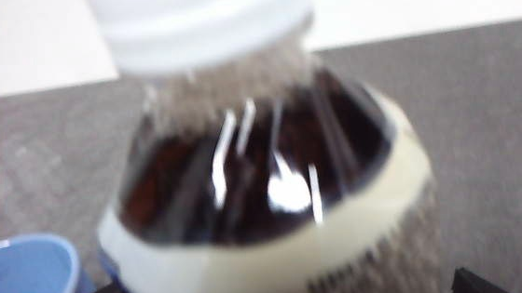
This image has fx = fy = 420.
If I crop a thin strip at a time from the right side, which of the bottle @ column 267, row 231 or the white cap @ column 171, row 16 stays in the picture longer?
The white cap.
To centre the white cap @ column 171, row 16 by extending the frame, which side should I extend, left or right?
Left.
